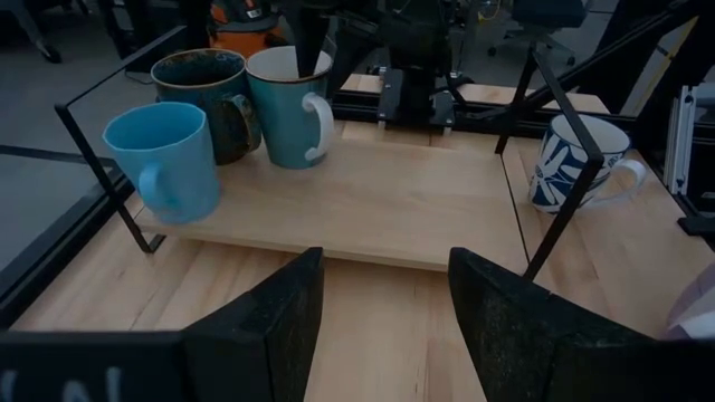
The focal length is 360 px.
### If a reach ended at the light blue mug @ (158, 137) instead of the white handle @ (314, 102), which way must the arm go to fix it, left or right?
right

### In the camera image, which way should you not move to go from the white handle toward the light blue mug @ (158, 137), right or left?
right

